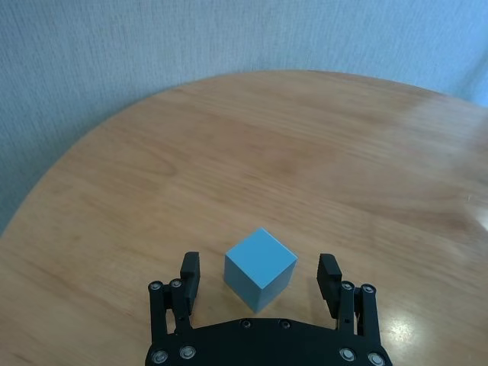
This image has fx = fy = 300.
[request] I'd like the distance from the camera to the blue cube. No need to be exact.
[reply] approx. 17 cm
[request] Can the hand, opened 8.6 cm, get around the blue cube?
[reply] yes
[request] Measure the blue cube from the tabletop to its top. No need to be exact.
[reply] approx. 3 cm
